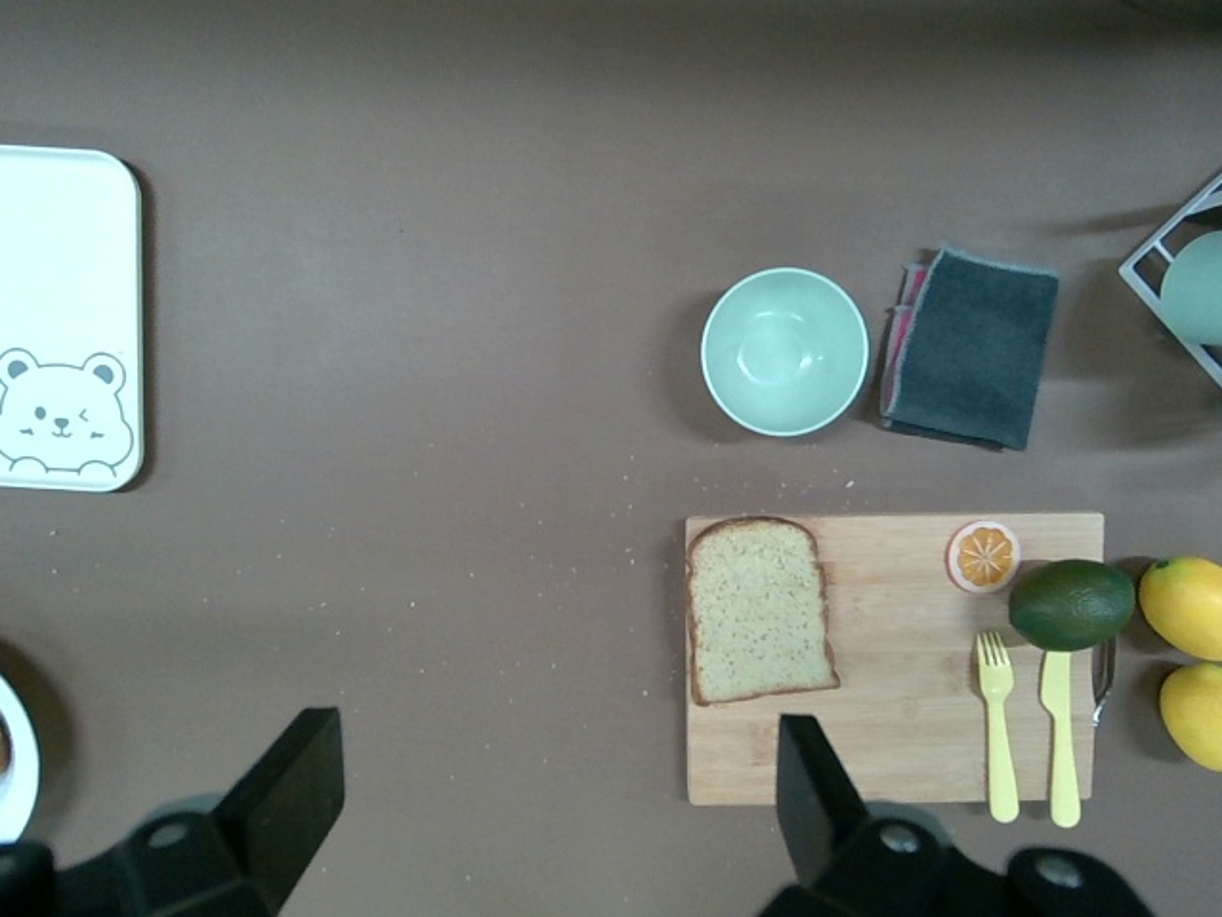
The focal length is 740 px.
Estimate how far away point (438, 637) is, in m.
0.61
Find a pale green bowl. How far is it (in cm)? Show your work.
Position in the image: (787, 342)
Edges: (784, 268), (784, 436)
Apparent size = 436 - 268 = 168 px
Physical size: about 12.1 cm
Distance = focal length * physical size / apparent size = 740 * 12.1 / 168 = 53.3 cm
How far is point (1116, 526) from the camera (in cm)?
58.6
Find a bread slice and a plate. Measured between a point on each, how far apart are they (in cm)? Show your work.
Bread slice: at (757, 600), depth: about 58.3 cm
Plate: at (69, 214), depth: about 57.7 cm
Difference across the image: about 62.2 cm
Depth difference = 58.3 - 57.7 = 0.6 cm
Straight-line distance = sqrt(difference across the image^2 + depth difference^2) = sqrt(62.2^2 + 0.6^2) = 62.2 cm
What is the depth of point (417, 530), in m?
0.60
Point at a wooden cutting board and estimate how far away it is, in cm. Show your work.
Position in the image: (902, 717)
Edges: (892, 517), (897, 801)
Apparent size = sqrt((897 - 892)^2 + (801 - 517)^2) = 284 px
Physical size: about 23.4 cm
Distance = focal length * physical size / apparent size = 740 * 23.4 / 284 = 61.0 cm
